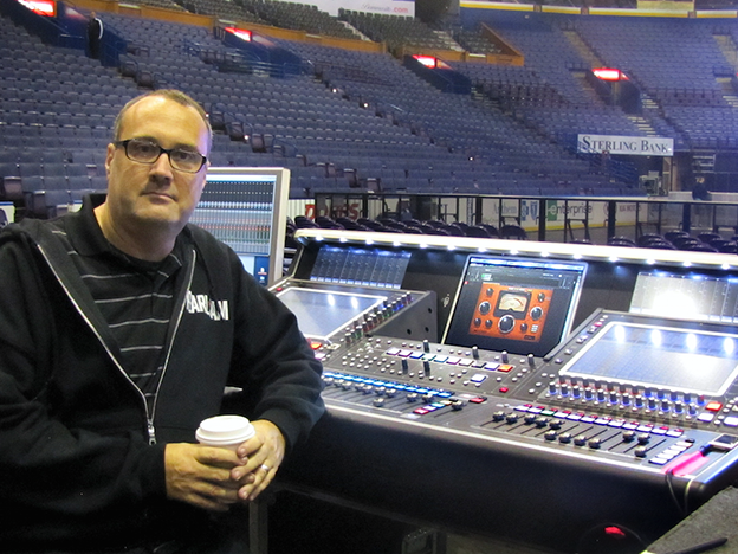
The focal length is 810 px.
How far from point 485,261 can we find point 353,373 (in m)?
0.55

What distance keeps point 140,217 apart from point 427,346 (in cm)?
95

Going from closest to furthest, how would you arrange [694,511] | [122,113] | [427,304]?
[694,511]
[122,113]
[427,304]

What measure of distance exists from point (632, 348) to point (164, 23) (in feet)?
57.2

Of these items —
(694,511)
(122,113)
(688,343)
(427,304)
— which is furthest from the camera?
(427,304)

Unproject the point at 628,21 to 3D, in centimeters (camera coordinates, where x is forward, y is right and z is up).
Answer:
(2484, 796, 781)

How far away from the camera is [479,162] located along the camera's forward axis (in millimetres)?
16687

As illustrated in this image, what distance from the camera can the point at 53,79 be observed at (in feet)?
39.6

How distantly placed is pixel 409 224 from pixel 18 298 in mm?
5926

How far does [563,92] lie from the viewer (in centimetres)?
2192

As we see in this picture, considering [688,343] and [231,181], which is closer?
[688,343]

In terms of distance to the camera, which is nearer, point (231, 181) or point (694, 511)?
point (694, 511)

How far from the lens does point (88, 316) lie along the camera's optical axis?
145 centimetres

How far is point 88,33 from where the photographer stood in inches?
566

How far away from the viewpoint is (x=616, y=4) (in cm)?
2561

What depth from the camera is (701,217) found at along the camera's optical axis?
8719mm

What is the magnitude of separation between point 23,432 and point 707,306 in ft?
5.19

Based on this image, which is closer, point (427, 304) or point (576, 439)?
point (576, 439)

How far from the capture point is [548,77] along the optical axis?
74.3ft

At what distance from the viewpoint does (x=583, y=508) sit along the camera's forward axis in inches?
63.4

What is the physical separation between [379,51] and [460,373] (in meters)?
20.5

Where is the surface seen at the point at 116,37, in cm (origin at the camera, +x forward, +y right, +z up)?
(1438, -448, 425)

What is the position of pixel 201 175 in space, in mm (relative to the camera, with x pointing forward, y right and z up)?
(1640, -338, 204)
